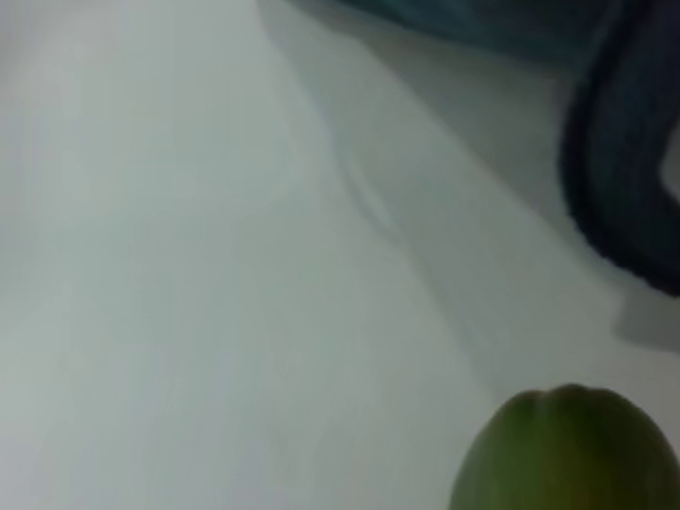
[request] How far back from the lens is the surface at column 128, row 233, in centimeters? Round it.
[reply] 26
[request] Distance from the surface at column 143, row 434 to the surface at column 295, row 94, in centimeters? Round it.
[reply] 7
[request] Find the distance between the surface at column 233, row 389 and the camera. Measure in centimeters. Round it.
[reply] 25
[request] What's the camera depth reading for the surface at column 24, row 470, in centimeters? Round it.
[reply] 24
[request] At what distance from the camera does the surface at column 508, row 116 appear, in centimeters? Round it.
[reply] 25
